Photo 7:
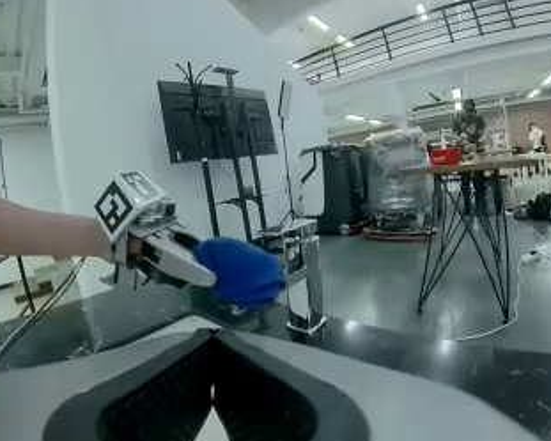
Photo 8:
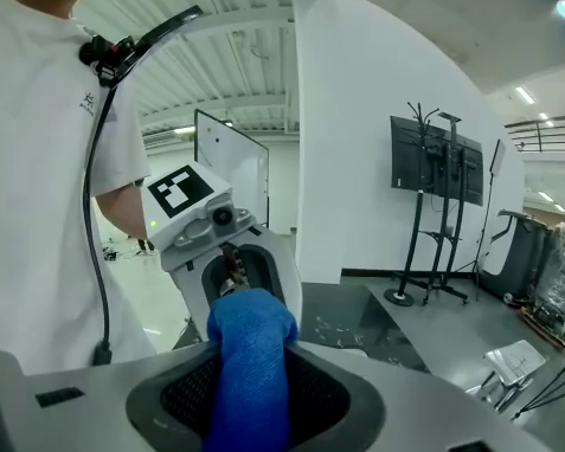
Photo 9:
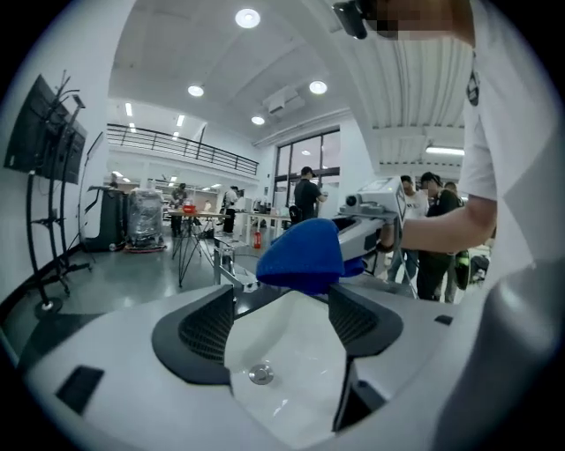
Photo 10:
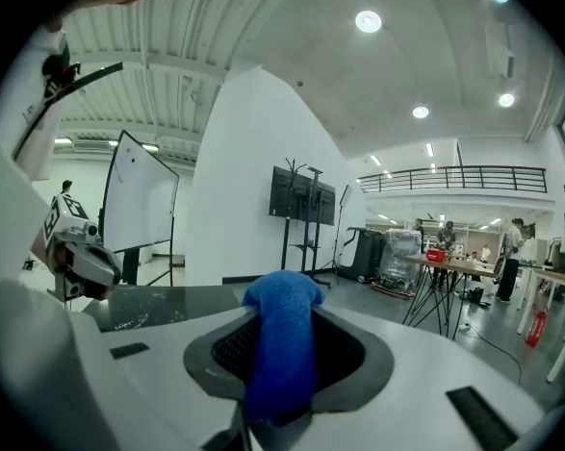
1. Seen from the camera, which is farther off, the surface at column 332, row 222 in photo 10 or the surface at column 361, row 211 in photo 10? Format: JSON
{"value": "surface at column 361, row 211 in photo 10"}
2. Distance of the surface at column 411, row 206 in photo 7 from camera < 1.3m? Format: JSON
{"value": false}
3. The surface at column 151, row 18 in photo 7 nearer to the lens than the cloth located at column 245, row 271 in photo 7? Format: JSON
{"value": false}
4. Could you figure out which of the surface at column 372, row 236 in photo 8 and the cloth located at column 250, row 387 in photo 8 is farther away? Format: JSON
{"value": "surface at column 372, row 236 in photo 8"}
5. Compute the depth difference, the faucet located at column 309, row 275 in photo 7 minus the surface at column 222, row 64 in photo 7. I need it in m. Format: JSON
{"value_m": -2.15}
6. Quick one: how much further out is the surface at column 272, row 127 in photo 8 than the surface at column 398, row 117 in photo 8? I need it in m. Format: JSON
{"value_m": 2.58}
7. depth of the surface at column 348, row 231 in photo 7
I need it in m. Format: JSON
{"value_m": 3.10}
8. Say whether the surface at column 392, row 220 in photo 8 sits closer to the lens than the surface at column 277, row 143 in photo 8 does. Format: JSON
{"value": true}
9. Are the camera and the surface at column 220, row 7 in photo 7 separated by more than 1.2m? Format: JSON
{"value": true}
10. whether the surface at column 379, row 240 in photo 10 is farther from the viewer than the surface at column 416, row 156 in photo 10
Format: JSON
{"value": false}
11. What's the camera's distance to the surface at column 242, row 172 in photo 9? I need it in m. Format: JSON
{"value_m": 6.63}
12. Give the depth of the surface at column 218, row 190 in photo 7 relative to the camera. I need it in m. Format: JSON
{"value_m": 2.44}
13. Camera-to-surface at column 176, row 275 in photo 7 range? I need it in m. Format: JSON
{"value_m": 0.31}
